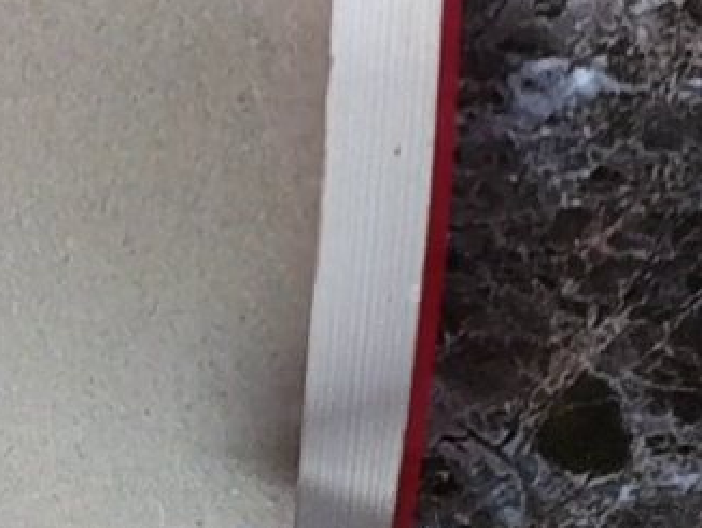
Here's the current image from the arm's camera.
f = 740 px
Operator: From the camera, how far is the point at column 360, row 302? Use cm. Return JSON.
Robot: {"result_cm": 10.3}
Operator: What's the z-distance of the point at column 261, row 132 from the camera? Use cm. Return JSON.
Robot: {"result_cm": 11.3}
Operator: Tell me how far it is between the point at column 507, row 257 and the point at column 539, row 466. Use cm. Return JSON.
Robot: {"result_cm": 3.6}
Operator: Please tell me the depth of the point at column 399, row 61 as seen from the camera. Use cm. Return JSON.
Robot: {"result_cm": 9.7}
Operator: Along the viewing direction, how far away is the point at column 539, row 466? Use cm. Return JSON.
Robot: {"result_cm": 11.9}
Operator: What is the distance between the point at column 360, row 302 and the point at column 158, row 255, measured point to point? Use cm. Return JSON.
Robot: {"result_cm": 3.9}
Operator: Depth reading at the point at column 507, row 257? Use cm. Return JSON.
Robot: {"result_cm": 11.6}
